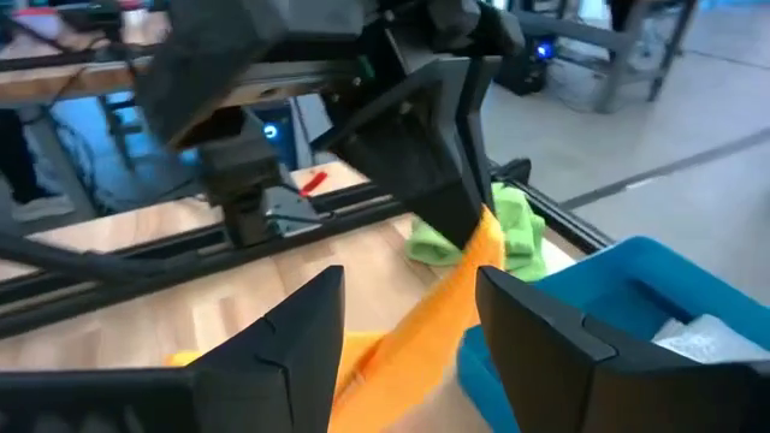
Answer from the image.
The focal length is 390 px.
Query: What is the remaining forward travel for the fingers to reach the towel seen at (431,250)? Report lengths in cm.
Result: That'd be 32cm.
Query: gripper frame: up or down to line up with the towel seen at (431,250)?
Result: Move down.
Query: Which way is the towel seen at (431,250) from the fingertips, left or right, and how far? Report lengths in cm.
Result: Approximately 5cm right.
